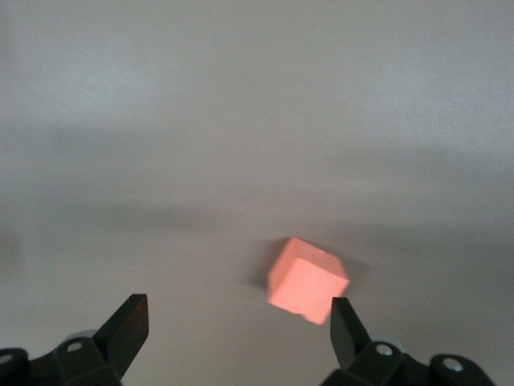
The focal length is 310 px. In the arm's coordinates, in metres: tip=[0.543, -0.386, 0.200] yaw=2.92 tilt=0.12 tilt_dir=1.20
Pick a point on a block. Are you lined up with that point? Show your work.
Block: at (306, 277)
Where the gripper would land: (253, 213)
Gap right in the picture ≈ 0.055 m
Gap up in the picture ≈ -0.052 m
Picture right, in the arm's axes = (cos(yaw), sin(yaw)) = (cos(2.92), sin(2.92)) = (-0.976, 0.220)
Picture up, in the arm's axes = (-sin(yaw), cos(yaw)) = (-0.220, -0.976)
Move = gap right * picture right + gap up * picture up = 0.055 * (-0.976, 0.220) + (-0.052) * (-0.220, -0.976) = (-0.042, 0.063) m
Target = tip + move = (0.543, -0.386) + (-0.042, 0.063) = (0.501, -0.323) m
Length of the move = sqrt((-0.042)^2 + 0.063^2) = 0.076 m
Lined up (within 0.02 m)? 0.076 >= 0.02, so no
